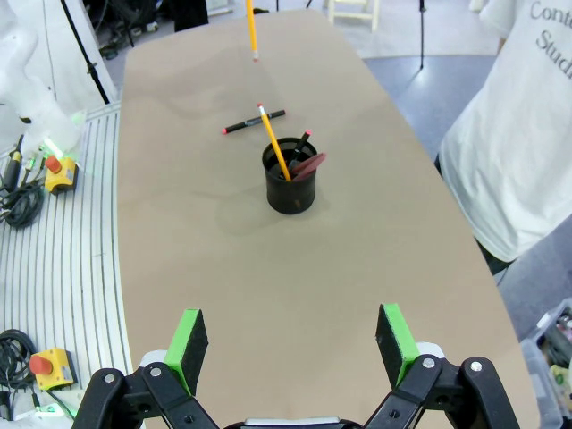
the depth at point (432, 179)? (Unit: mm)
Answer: about 567 millimetres
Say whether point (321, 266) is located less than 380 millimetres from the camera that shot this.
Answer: no
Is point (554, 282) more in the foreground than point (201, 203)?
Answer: no
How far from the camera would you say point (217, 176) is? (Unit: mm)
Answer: about 576 millimetres
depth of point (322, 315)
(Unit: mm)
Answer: about 461 millimetres
